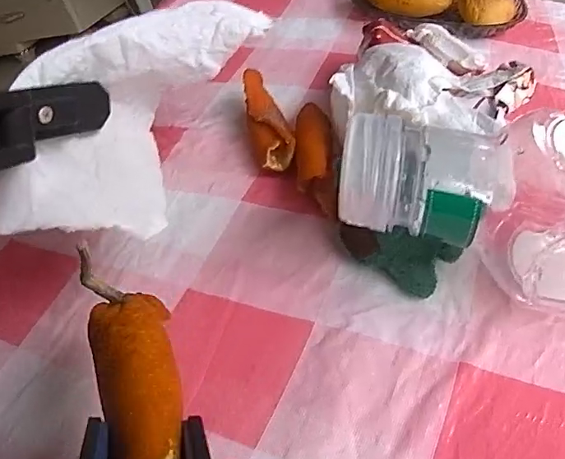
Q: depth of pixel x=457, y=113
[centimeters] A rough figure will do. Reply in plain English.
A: In this image, the depth of pixel x=457, y=113 is roughly 20 cm.
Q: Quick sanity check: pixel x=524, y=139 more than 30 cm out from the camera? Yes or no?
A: no
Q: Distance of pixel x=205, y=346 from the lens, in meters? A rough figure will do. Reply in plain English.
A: The estimated depth of pixel x=205, y=346 from the camera is 0.18 m.
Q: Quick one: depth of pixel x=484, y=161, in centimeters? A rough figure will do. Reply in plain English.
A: Pixel x=484, y=161 has a depth from the camera of 15 cm.
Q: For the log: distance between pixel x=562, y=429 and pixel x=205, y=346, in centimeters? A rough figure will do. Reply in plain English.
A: The direct distance between pixel x=562, y=429 and pixel x=205, y=346 works out to 14 cm.
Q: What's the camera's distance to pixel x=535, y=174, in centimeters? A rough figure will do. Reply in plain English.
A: Pixel x=535, y=174 sits 15 cm from the camera.
